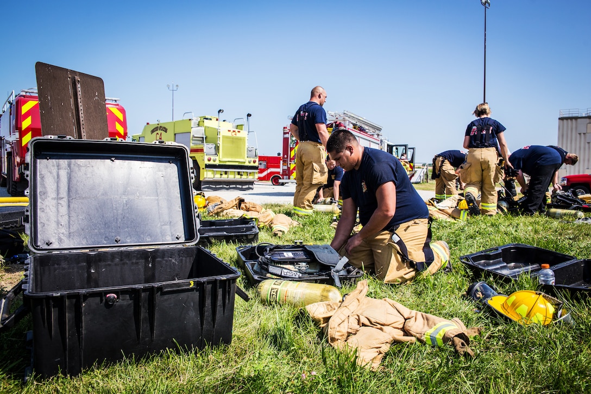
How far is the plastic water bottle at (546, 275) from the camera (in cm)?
327.3
